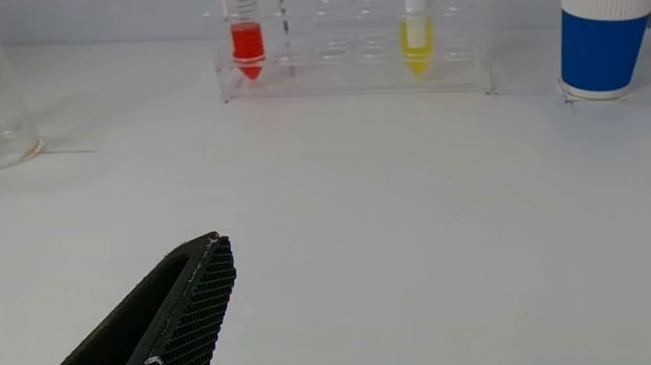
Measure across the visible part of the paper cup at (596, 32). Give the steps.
True size ≈ 6.2 cm
Opposite edges: (562, 32), (643, 32)
Apparent size = 643 - 562 = 81 px
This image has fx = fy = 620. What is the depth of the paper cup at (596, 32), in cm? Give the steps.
Depth = focal length * true size / apparent size = 620 * 6.2 / 81 = 47.5 cm
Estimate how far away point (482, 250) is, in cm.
36.1
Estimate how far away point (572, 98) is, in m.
0.519
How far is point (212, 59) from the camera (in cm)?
62.4
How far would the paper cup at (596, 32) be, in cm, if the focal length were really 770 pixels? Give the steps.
Depth = focal length * true size / apparent size = 770 * 6.2 / 81 = 58.9 cm
